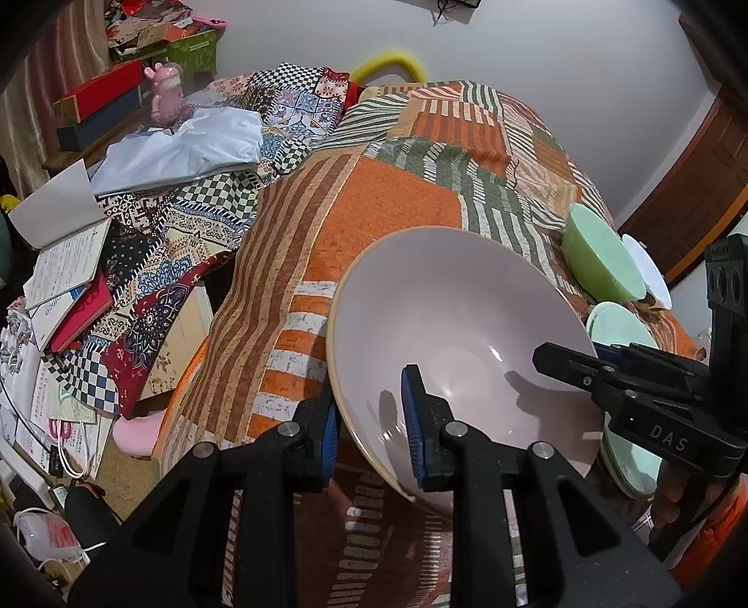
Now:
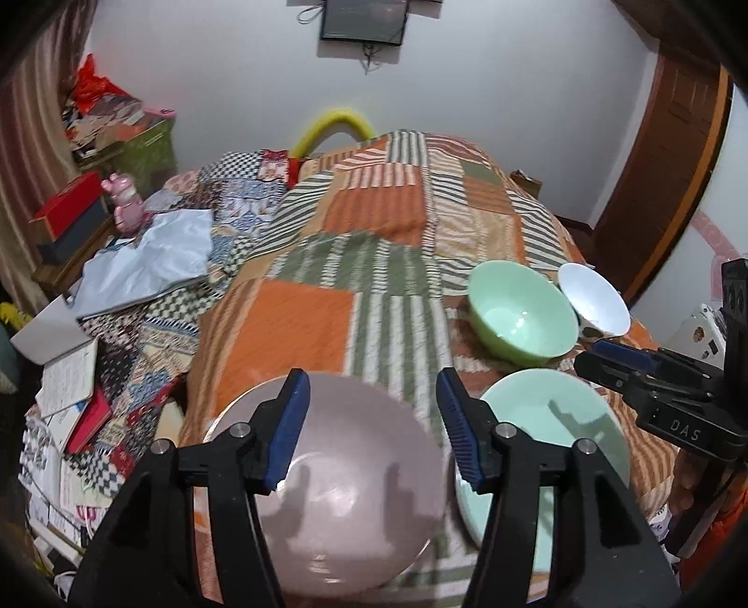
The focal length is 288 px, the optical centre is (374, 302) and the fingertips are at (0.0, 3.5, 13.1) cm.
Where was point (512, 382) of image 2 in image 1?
[606, 308]
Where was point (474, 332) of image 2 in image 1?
[566, 261]
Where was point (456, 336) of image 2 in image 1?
[554, 259]
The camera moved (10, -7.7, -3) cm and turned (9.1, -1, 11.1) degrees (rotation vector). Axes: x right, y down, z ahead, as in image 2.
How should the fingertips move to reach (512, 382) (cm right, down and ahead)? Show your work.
Same point in image 1: (606, 308)
Lens distortion: too large to triangulate
Depth by eye ≈ 23.3 cm
Right of the camera ≈ 12.5 cm
Down from the camera ≈ 7.3 cm
From the fingertips = (right, down, depth) − fingertips = (12.5, 7.3, 23.3) − (0.0, 3.5, 13.1) = (12.5, 3.8, 10.2) cm
Is that point where the fingertips would close? no
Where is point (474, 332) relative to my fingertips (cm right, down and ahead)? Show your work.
Same point in image 1: (566, 261)
Lens distortion: too large to triangulate
Depth by eye ≈ 30.3 cm
Right of the camera ≈ 11.0 cm
Down from the camera ≈ 3.4 cm
From the fingertips = (right, down, depth) − fingertips = (11.0, 3.4, 30.3) − (0.0, 3.5, 13.1) = (11.0, -0.1, 17.2) cm
Is that point where the fingertips would close? no
